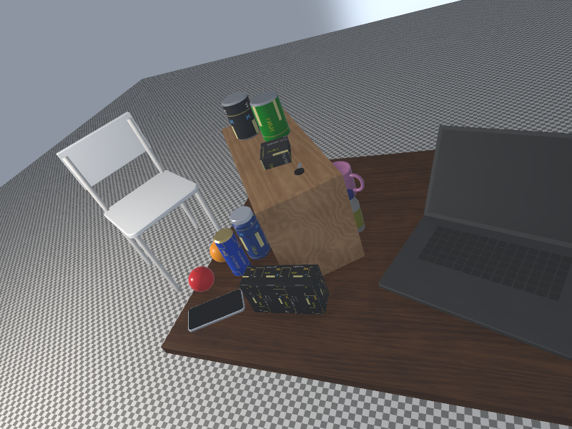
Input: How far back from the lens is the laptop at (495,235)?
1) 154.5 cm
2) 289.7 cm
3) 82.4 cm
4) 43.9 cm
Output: 3) 82.4 cm
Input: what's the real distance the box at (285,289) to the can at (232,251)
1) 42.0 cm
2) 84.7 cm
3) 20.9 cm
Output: 3) 20.9 cm
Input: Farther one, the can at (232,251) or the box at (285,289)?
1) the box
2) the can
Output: 2) the can
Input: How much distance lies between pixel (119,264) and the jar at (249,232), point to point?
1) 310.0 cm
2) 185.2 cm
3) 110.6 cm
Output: 2) 185.2 cm
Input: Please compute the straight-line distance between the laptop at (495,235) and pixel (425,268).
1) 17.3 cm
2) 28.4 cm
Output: 1) 17.3 cm
